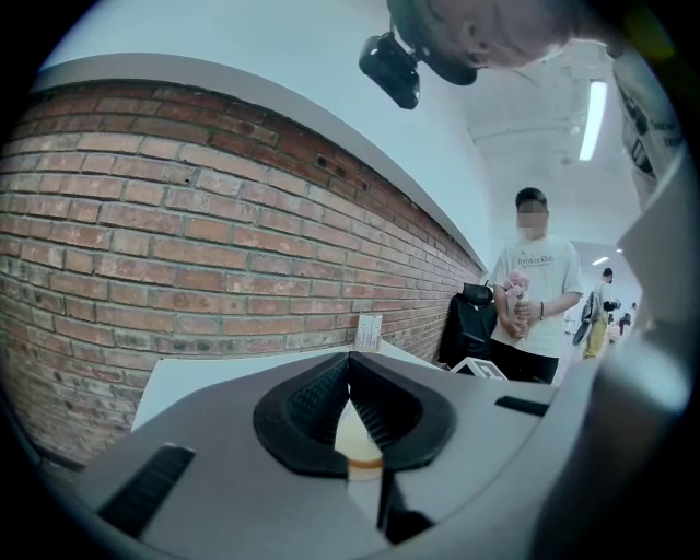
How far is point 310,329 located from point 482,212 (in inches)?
81.24

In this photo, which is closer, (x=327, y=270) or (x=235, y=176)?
(x=235, y=176)

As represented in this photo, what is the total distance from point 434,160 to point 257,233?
0.828 m

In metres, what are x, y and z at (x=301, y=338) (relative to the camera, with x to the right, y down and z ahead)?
(-0.154, 0.192, 0.493)

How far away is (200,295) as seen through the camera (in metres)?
0.308

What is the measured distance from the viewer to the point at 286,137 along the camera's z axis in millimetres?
366

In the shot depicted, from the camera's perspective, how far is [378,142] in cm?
40.6

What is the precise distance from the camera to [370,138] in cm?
38.4

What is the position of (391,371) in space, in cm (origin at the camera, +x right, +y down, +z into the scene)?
(2.2, 5.1, 8.1)

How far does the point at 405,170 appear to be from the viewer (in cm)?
49.8

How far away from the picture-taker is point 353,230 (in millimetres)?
569

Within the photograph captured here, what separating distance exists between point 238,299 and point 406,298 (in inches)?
29.69

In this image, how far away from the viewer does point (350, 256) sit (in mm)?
575

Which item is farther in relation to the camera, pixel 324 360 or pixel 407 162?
pixel 407 162

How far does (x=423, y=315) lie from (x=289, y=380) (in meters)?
1.103

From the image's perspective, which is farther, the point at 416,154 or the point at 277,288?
the point at 416,154

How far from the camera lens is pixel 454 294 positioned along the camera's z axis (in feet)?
4.667

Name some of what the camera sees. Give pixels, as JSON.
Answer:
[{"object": "person", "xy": [533, 294]}]
